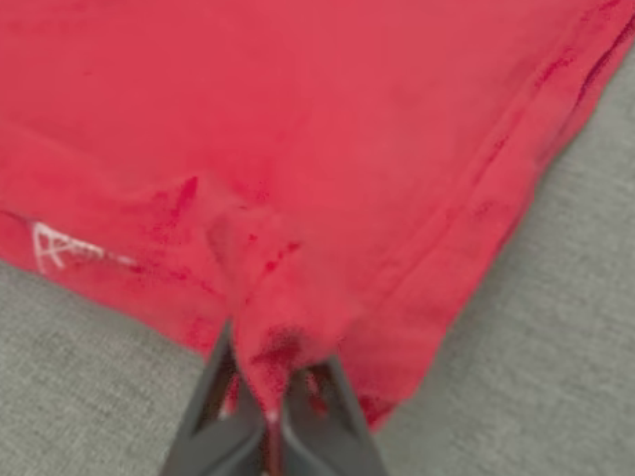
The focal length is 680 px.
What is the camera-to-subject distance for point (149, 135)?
0.215 meters

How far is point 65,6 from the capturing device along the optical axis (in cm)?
25.2

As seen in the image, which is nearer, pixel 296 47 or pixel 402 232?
pixel 402 232

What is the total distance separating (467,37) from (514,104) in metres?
0.033

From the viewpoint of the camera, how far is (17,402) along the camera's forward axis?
17.0 centimetres

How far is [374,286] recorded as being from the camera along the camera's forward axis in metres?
0.178

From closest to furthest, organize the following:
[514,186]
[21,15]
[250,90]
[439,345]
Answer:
[439,345] → [514,186] → [250,90] → [21,15]

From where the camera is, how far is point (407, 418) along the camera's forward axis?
0.166 m

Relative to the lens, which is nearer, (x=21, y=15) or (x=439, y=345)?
(x=439, y=345)

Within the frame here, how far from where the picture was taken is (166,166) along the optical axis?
0.678 ft

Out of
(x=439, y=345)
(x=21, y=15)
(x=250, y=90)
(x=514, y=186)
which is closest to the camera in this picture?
(x=439, y=345)

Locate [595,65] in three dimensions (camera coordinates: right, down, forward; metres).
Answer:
(0.091, -0.057, 0.236)

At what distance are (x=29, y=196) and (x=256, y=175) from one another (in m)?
0.069

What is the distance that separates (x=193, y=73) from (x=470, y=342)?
12.7cm

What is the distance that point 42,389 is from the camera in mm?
172

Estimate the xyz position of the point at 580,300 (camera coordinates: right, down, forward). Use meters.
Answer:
(0.070, 0.017, 0.186)

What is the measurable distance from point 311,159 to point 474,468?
100 millimetres

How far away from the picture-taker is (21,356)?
177 millimetres

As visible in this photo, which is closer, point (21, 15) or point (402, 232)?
point (402, 232)

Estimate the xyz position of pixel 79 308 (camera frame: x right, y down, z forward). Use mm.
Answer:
(-67, 20, 184)

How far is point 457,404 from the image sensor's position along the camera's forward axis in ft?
0.553

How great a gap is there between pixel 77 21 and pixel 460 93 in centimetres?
13.8
